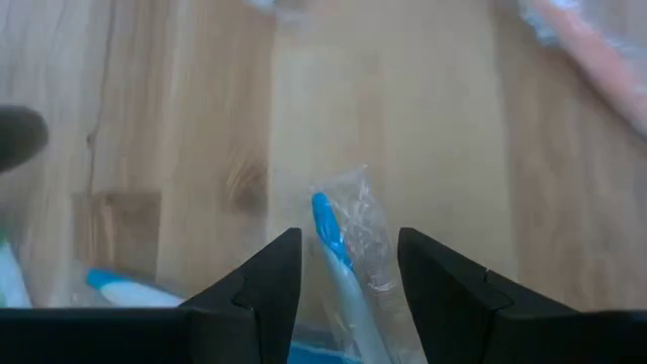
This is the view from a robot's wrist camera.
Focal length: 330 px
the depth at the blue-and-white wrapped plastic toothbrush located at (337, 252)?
0.116 m
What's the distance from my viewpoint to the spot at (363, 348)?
0.110 m
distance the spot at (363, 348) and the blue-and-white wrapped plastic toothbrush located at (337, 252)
0.033 m
